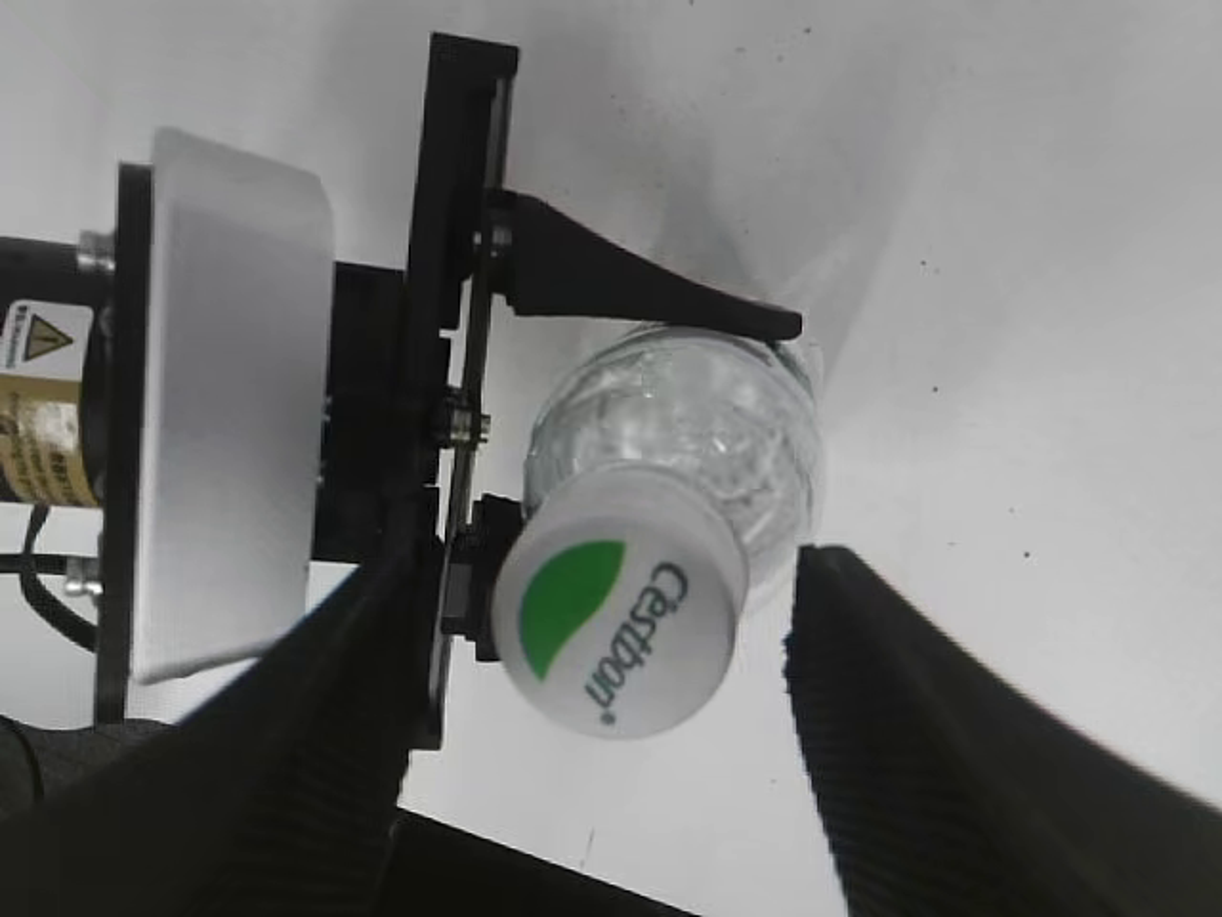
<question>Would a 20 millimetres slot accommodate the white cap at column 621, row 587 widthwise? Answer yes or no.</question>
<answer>no</answer>
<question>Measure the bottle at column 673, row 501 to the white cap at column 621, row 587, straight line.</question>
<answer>It comes to 13 millimetres.</answer>
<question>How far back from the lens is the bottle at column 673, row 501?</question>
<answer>Its depth is about 124 millimetres.</answer>
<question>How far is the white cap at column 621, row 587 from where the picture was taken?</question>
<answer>Somewhere near 122 millimetres.</answer>
